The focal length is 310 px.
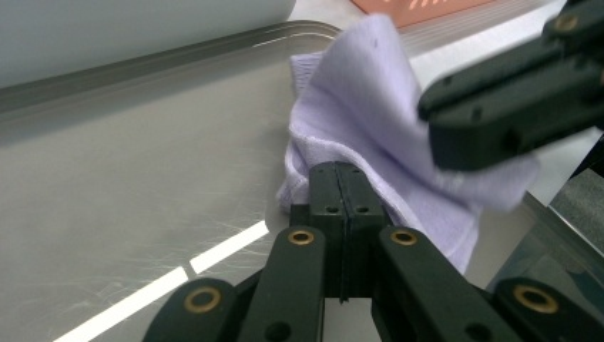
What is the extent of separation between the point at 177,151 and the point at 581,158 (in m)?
0.245

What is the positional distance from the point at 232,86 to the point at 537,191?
0.176 meters

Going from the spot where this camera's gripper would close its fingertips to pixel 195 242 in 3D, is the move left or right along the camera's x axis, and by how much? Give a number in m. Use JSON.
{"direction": "left", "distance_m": 0.048}

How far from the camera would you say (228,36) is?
0.168 m

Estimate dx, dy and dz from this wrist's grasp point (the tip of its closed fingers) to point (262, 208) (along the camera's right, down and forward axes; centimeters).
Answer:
(-2.5, 0.7, 1.1)

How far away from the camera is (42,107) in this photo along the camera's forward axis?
12.3 cm

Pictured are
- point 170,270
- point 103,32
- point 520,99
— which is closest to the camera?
point 520,99

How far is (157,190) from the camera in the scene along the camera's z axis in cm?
11.7

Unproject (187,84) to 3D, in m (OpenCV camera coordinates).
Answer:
(-0.056, -0.042, 0.149)

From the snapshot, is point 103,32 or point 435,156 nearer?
point 435,156

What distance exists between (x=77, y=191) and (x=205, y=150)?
48mm

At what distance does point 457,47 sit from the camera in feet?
0.795

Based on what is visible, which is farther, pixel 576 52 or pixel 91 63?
pixel 91 63

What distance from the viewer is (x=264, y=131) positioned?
0.146 metres

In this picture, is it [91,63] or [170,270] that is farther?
[91,63]

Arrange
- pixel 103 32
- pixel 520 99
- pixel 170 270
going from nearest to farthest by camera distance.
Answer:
1. pixel 520 99
2. pixel 170 270
3. pixel 103 32

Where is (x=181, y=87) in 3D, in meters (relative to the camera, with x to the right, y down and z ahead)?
(-0.058, -0.040, 0.147)

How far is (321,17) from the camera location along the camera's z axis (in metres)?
0.215

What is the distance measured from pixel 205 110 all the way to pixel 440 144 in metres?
0.104

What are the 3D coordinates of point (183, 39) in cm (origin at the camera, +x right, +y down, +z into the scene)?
(-5.9, -6.5, 15.1)

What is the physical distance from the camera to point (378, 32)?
0.090 meters

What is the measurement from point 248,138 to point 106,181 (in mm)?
58

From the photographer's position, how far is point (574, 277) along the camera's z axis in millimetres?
143

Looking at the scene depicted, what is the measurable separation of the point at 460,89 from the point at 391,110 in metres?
0.021

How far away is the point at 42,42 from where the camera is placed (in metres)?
0.112

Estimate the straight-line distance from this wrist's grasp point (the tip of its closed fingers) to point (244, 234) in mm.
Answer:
35

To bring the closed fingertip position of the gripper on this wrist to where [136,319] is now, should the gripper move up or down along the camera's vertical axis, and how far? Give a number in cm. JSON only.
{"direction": "down", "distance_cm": 3.8}
